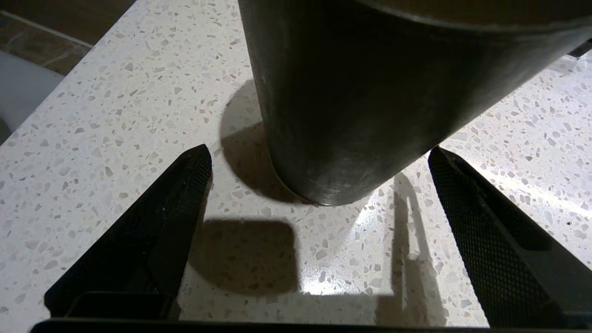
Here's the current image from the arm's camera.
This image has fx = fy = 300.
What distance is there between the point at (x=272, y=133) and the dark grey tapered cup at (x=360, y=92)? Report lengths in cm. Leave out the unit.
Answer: 5.4
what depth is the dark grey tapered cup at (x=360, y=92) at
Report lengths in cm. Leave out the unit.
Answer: 5.2
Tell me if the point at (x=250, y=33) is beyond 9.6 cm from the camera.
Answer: No
